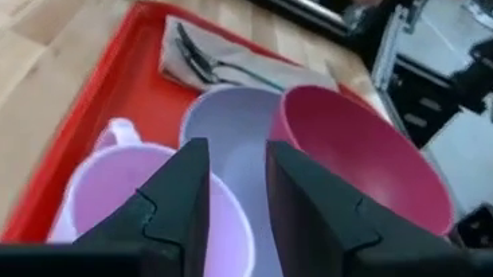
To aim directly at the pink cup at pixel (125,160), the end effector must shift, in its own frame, down.
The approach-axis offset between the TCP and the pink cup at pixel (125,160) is 3.5 in.
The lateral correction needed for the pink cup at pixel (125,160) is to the left.
